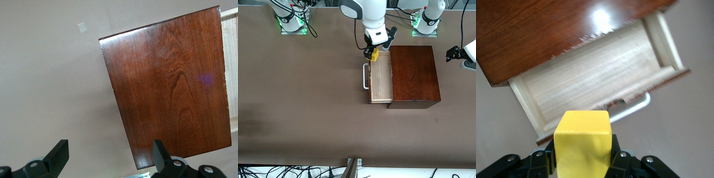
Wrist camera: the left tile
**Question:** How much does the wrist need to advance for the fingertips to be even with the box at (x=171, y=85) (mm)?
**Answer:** 168

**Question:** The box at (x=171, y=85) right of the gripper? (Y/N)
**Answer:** Y.

